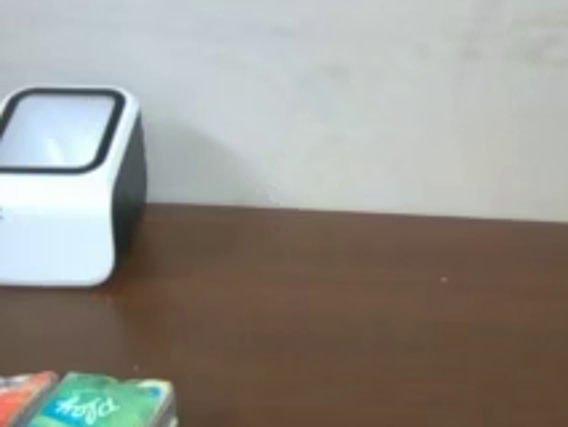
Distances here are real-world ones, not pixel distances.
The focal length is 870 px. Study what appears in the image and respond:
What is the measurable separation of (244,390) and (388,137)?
24.7 cm

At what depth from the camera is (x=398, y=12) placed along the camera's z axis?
580 millimetres

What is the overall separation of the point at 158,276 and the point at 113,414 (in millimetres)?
192

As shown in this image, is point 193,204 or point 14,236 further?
point 193,204

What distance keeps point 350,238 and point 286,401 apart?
195 millimetres

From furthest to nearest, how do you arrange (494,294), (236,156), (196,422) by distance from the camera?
(236,156) → (494,294) → (196,422)

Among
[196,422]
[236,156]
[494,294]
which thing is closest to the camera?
[196,422]

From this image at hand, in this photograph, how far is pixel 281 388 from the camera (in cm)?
43.4

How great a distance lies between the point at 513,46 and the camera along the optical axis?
1.876 ft

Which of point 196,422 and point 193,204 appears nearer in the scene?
point 196,422

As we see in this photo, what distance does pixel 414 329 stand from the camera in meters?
0.479

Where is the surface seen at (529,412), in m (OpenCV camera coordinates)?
(0.119, 0.096, 0.403)

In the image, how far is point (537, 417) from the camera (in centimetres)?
39.8

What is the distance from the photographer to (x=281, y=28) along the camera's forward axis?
0.600 meters

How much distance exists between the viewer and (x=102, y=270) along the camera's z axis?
536 millimetres

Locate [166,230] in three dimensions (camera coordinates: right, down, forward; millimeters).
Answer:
(-77, 14, 616)

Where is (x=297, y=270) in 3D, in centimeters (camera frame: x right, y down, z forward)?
(1.0, 3.7, 55.2)

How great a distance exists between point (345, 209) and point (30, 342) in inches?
9.79

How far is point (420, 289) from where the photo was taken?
523 millimetres

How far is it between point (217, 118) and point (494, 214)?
0.683 ft

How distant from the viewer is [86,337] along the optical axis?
48.9 centimetres

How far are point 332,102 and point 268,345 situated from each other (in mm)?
208
